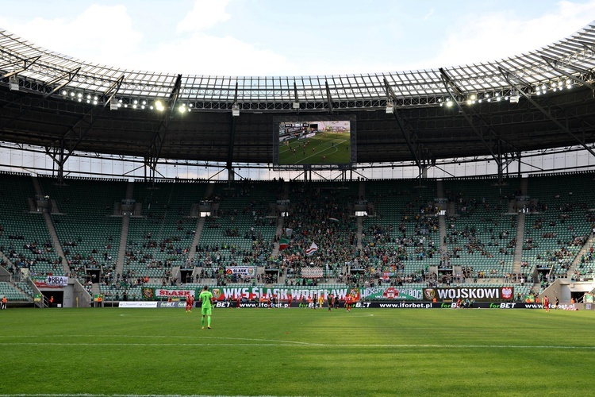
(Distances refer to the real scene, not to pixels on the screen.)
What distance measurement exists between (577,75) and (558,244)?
20.1 metres

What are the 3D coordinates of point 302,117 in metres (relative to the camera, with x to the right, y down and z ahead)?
(0.51, -7.97, 63.16)

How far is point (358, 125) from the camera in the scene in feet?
238

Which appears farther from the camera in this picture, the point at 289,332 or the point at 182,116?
the point at 182,116

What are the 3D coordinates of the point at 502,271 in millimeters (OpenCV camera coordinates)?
(21300, 7622, 66312)

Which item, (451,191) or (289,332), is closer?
(289,332)

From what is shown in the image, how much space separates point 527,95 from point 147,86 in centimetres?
3592

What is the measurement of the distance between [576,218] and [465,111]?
17615mm

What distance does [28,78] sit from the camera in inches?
2229

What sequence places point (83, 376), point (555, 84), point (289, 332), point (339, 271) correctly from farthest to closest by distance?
point (339, 271) > point (555, 84) > point (289, 332) > point (83, 376)

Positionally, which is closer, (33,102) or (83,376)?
(83,376)

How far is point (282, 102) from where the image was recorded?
6612 cm

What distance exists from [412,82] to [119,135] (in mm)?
34681

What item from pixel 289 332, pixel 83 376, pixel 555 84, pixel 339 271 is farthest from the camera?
pixel 339 271

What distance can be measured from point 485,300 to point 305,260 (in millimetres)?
19882

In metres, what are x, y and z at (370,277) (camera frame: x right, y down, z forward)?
(7.79, 8.38, 67.81)

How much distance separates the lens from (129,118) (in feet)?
227

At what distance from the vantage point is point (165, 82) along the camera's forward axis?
61.1 metres

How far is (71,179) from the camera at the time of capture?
261ft

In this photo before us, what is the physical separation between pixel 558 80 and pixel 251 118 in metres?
32.1

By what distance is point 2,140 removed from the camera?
241ft

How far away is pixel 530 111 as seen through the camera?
65125 mm

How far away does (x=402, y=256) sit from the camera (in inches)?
2793
